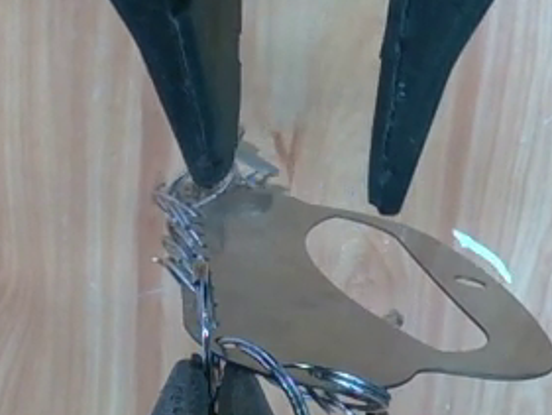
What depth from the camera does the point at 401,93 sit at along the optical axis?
0.420ft

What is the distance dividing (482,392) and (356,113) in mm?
141

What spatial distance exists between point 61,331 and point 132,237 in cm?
6.4

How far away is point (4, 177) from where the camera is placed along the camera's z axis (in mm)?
424

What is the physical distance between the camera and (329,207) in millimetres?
397

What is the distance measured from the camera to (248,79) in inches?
15.66

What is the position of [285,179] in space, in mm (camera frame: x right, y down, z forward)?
(4, -12, 398)

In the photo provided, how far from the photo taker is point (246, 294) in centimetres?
15.7

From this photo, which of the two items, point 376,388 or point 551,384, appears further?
point 551,384

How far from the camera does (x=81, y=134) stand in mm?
415

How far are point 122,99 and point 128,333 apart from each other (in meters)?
0.115

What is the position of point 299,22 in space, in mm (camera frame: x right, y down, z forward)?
(10, -82, 391)

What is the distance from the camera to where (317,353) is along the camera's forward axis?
143 mm

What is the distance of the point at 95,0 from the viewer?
16.00 inches

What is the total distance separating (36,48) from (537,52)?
0.231 metres

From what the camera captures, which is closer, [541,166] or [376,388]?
[376,388]

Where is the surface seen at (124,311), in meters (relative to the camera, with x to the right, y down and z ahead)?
(-0.076, 0.052, 0.420)

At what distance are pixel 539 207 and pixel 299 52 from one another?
0.127m

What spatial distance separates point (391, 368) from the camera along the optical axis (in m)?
0.148

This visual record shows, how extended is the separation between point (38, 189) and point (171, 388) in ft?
1.039
